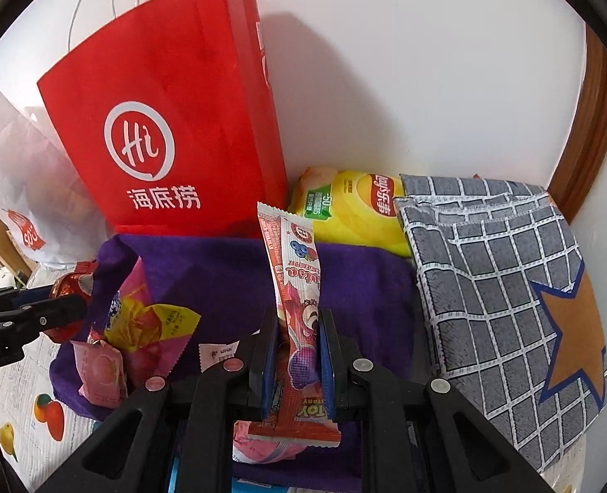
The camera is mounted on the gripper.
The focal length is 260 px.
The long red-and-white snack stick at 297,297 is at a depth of 0.11 meters.
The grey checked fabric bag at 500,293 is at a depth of 0.19 meters.
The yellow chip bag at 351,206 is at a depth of 0.26 meters.
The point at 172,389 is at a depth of 0.06 meters.
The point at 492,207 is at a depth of 0.23 meters.
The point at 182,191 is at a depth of 0.21 meters.
